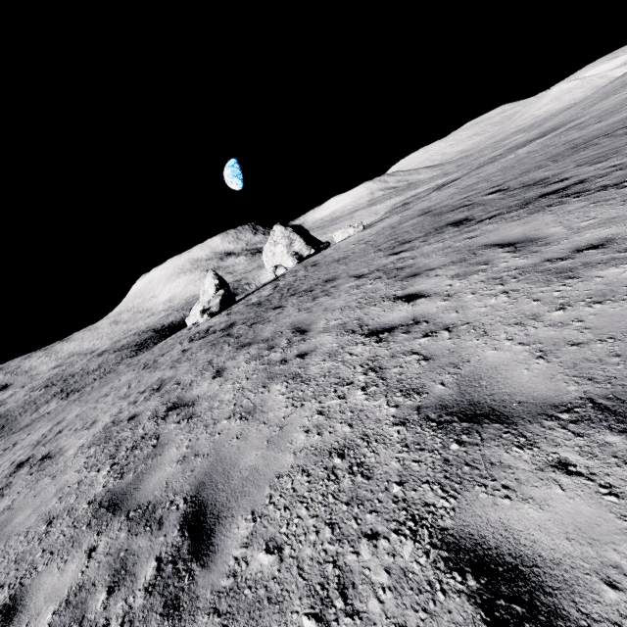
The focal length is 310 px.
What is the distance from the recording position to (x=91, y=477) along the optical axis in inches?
186

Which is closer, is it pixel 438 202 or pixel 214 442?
pixel 214 442

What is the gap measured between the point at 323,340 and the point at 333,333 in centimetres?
22

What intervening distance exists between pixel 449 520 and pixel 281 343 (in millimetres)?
4738

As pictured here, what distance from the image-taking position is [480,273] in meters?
4.72

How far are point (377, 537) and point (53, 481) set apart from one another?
20.0 feet

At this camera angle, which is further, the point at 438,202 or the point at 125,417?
the point at 438,202

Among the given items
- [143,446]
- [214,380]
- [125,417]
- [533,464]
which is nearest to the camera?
[533,464]

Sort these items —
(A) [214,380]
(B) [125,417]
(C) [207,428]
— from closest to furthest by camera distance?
(C) [207,428] → (A) [214,380] → (B) [125,417]

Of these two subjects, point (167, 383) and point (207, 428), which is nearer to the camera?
point (207, 428)

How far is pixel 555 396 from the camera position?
2221 millimetres

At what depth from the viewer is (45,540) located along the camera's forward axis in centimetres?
369

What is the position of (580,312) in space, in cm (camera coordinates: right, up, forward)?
(246, 1, 289)

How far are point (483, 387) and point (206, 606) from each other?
2.55 m

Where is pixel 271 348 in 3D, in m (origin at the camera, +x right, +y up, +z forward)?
(-0.84, -0.70, 6.32)

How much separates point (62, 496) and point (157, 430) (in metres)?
1.41

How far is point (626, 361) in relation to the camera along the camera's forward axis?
221 centimetres

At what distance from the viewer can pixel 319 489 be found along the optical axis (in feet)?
8.15

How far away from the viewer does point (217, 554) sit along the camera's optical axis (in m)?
2.37

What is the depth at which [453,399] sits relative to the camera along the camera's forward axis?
8.75 feet

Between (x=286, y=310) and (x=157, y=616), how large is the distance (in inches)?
291

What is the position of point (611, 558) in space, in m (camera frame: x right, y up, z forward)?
(1.30, -1.07, 1.37)

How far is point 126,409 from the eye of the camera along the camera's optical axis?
7.50 m
